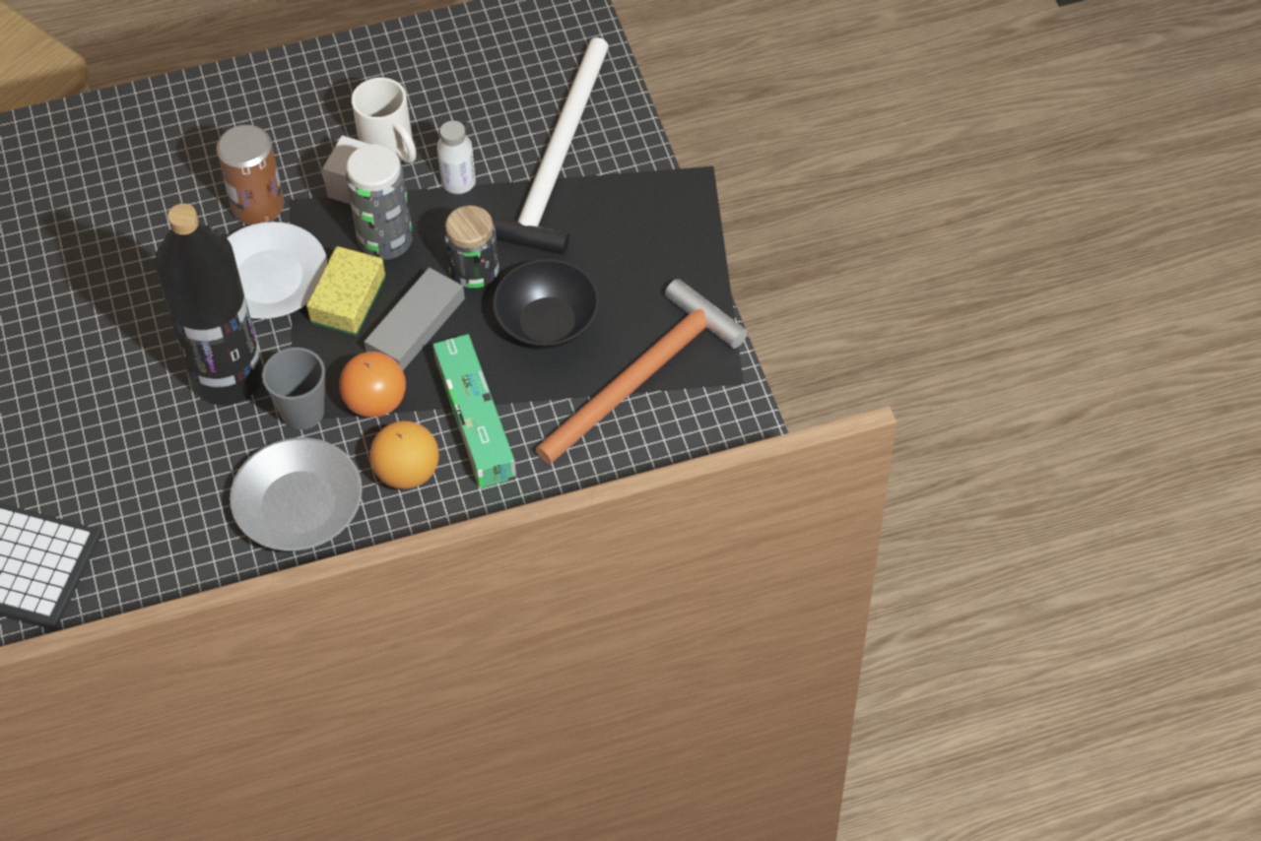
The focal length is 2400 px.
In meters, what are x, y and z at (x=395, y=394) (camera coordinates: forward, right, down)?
(2.786, -0.273, -0.030)

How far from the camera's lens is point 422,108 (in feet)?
10.114

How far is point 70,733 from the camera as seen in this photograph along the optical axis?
7.775ft

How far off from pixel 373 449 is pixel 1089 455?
147.1cm

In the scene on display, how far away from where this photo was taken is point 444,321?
289.8 centimetres

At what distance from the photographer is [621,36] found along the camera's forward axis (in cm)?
314.4

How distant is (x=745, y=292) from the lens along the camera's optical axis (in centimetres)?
398.0

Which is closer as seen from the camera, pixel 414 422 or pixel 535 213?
pixel 414 422

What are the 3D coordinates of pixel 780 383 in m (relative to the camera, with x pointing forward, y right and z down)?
(3.881, 0.243, -0.060)

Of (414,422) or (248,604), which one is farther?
(414,422)

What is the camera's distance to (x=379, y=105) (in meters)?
3.032

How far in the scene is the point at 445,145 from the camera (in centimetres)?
294.1

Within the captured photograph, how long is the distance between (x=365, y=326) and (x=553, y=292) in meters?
0.230

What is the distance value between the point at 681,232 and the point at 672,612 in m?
0.606

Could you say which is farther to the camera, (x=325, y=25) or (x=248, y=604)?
(x=325, y=25)

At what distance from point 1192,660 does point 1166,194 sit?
2.912 feet

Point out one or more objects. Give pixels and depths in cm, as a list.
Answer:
- mug (383, 116): 305.1 cm
- box (474, 411): 278.2 cm

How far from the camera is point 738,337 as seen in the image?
2856 mm
